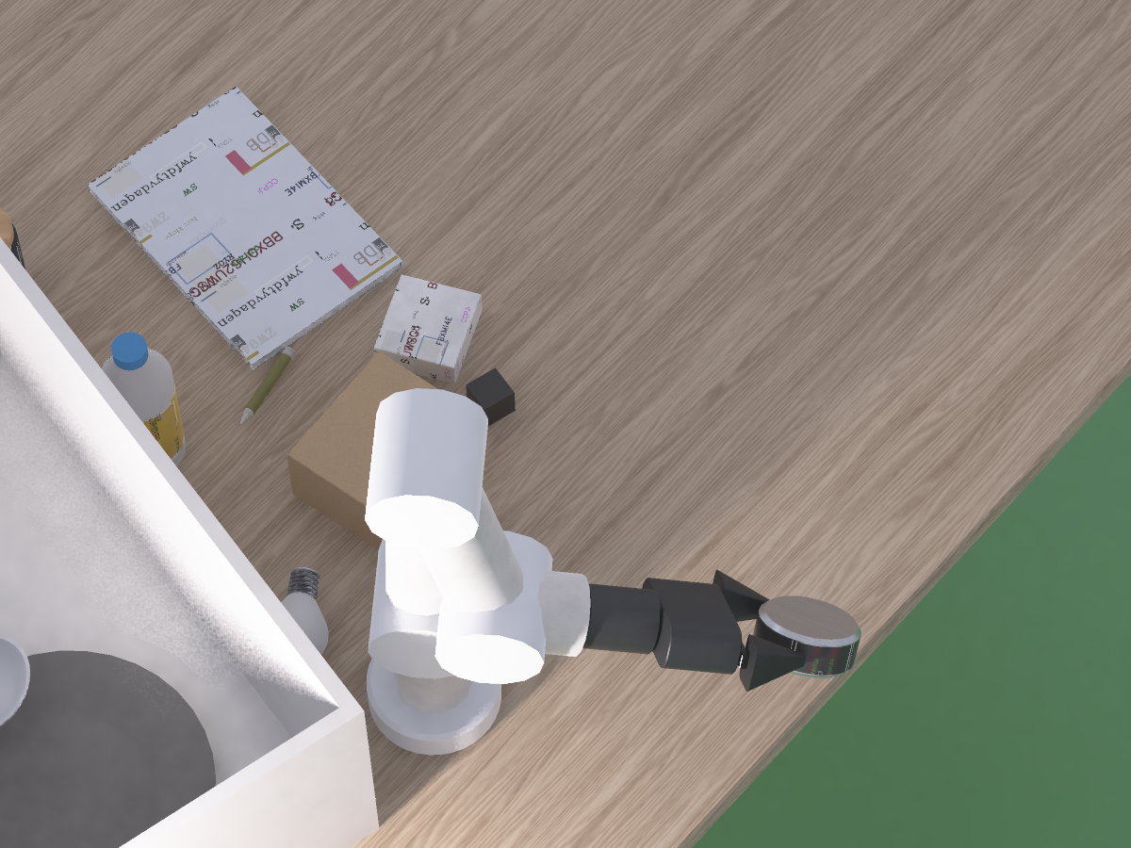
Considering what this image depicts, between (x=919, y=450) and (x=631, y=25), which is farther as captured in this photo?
(x=631, y=25)

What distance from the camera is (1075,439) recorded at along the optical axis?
4.590 metres

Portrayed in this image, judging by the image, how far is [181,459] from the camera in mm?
3548

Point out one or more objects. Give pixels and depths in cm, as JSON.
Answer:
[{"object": "pen", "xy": [268, 383], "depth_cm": 357.6}, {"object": "book", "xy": [245, 227], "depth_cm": 365.9}]

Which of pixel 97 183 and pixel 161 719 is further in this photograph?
pixel 97 183

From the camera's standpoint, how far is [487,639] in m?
3.171

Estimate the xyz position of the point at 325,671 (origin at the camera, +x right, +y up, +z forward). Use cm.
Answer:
(-18.9, -19.5, 319.8)

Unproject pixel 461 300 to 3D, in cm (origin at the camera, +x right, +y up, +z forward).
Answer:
(-9.2, 11.0, 359.6)

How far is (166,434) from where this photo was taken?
3.492 m

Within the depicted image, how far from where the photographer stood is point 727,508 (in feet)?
11.542

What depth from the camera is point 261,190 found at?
367.9 centimetres

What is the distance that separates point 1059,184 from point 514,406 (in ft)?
1.793

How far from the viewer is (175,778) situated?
3.381m

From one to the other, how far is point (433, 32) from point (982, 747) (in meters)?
1.108

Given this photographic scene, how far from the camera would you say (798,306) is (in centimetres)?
362.1

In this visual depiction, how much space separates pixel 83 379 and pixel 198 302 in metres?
0.283

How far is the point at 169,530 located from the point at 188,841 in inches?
12.95

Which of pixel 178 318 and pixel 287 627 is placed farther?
pixel 178 318
